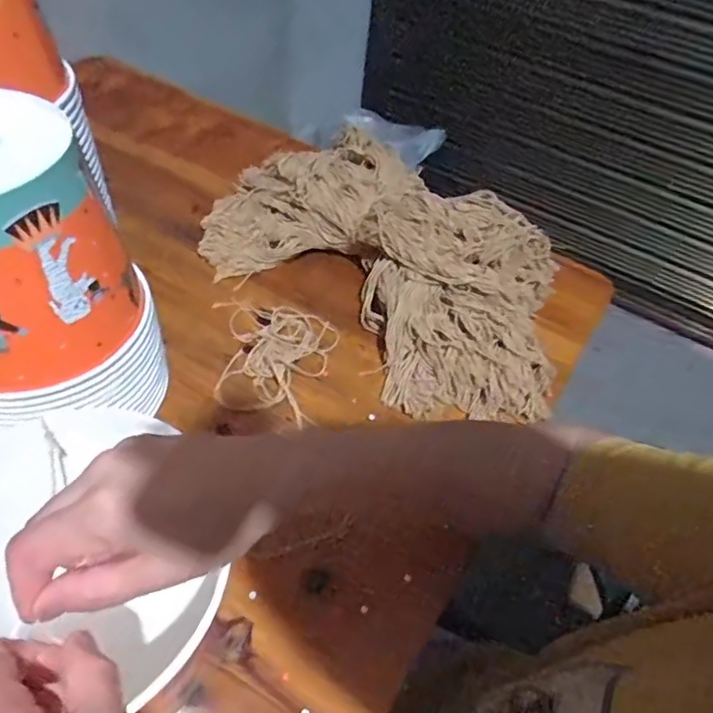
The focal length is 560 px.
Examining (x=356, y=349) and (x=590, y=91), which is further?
(x=356, y=349)

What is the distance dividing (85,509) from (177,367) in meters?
0.292

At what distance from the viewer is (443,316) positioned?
519 millimetres

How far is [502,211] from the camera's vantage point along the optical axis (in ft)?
1.847

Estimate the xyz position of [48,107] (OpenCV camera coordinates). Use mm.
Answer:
(-193, -155, 351)

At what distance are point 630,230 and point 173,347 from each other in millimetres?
439

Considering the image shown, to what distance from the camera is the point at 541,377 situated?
20.55 inches

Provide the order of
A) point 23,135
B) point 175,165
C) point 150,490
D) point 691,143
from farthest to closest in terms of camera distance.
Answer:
point 175,165 > point 691,143 > point 23,135 > point 150,490

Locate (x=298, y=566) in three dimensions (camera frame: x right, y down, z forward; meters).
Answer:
(-0.042, 0.153, 0.410)

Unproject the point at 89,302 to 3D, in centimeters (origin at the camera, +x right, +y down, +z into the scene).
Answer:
(-17.3, -3.5, 36.3)

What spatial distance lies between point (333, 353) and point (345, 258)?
0.139 metres

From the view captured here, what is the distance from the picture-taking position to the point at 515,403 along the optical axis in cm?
51.3

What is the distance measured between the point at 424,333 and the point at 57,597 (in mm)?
350

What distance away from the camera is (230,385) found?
0.507 m

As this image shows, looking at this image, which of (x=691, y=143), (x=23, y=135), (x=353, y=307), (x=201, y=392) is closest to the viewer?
(x=23, y=135)

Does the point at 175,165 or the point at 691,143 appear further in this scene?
the point at 175,165

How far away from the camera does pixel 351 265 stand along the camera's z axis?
0.630m

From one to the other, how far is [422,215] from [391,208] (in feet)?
0.103

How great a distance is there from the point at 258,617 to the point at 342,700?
77 mm

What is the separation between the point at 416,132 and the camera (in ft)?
4.580

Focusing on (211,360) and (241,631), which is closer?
(241,631)

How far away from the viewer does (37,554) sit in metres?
0.239

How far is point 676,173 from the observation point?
0.419 m
